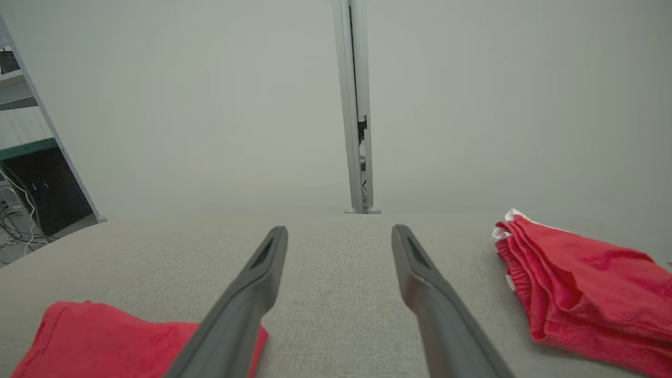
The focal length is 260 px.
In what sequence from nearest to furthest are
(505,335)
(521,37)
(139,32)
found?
(505,335), (521,37), (139,32)

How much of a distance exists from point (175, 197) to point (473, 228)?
881 millimetres

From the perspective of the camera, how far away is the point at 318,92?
648mm

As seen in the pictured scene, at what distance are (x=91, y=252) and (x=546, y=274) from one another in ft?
2.13

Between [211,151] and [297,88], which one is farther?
[211,151]

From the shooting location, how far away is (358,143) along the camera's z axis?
69.3 cm

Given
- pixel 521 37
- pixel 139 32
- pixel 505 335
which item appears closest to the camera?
pixel 505 335

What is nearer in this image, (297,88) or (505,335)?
(505,335)

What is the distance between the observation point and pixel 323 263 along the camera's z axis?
0.32 metres

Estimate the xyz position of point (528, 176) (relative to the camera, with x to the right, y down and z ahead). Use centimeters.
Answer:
(48.6, -8.5, 63.7)

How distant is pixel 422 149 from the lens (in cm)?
66.5

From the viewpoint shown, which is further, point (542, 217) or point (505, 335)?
point (542, 217)

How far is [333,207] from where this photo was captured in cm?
77.6

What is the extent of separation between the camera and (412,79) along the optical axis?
23.64 inches

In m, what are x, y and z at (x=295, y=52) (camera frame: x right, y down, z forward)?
(-0.095, -0.379, 0.618)

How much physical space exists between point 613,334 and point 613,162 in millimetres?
640

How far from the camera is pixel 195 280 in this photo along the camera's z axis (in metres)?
0.32

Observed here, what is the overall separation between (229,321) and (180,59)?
0.82 metres

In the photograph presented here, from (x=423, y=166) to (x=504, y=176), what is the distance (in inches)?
7.93

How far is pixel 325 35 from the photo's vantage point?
0.59m

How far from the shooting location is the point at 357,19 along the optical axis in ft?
1.88

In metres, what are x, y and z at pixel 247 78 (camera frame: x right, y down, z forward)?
(-0.226, -0.339, 0.661)

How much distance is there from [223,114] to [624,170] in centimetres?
102.2
